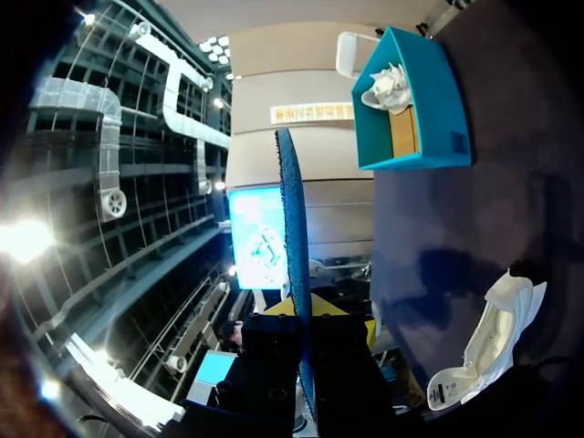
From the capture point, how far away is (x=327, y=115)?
1882 millimetres

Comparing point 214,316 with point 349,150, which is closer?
point 349,150

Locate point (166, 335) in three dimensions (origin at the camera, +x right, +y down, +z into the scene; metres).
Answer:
(-3.547, 2.842, 3.346)

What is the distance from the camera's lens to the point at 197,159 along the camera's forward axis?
449.9 centimetres

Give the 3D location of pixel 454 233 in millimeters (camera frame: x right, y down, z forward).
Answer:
(336, 20, 336)

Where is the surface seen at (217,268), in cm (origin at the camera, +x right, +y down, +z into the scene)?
(-292.7, 148.4, 586.0)

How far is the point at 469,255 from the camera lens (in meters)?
0.285

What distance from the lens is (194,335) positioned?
4.099 m

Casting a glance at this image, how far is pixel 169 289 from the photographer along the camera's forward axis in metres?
3.764

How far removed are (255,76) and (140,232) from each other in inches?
155.88

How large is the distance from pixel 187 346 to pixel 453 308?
5815 mm

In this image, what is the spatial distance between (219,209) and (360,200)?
5.209m

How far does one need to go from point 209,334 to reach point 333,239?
5.179m

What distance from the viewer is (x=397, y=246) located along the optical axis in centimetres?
64.6

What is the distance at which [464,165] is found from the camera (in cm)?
27.7

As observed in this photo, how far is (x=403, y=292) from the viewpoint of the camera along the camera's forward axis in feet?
1.936

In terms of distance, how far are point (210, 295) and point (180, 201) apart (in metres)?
2.966

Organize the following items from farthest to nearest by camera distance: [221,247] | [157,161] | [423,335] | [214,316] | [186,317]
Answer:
[221,247], [214,316], [186,317], [157,161], [423,335]

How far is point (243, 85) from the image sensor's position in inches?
71.21

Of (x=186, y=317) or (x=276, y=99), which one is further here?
(x=186, y=317)

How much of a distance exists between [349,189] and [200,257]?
506.5 cm

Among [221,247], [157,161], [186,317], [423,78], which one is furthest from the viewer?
[221,247]

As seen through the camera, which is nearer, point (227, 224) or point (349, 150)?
point (349, 150)
